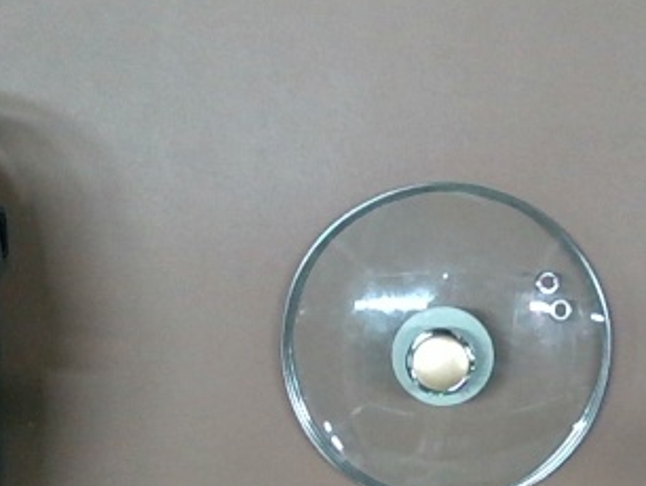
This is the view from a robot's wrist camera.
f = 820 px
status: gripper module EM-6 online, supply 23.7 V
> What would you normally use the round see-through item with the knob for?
It's for covering a pot or pan while cooking.
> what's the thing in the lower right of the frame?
A glass pot lid
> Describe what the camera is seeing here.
A round clear glass lid with a metal rim and a central knob lies on a plain brownish surface, with a dark shape and shadow at the left edge.
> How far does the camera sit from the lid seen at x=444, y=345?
532 mm
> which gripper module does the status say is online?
The status says gripper module EM-6 is online.
